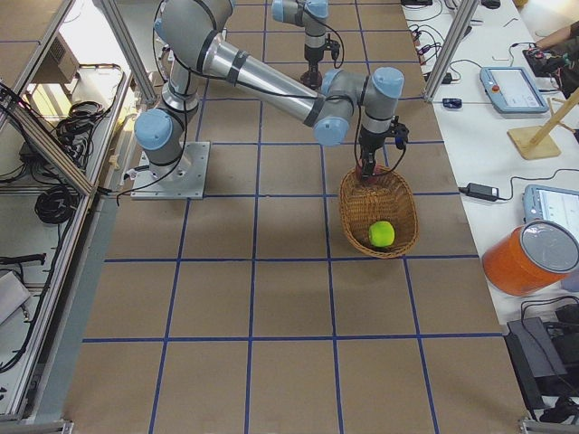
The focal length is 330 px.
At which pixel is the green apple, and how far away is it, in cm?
(382, 233), 100.5 cm
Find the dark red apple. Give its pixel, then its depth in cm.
(312, 80), 126.3 cm
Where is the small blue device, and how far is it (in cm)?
(447, 102), 149.3 cm
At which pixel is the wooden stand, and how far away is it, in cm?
(533, 142), 136.9 cm
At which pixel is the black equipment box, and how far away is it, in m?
(545, 356), 0.901 m
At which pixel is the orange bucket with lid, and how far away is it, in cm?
(533, 256), 92.2 cm
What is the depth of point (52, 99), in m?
2.363
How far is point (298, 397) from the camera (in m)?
0.872
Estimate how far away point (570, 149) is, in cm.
137.4
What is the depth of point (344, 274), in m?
1.037
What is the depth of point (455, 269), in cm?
104.3
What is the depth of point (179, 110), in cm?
107.6
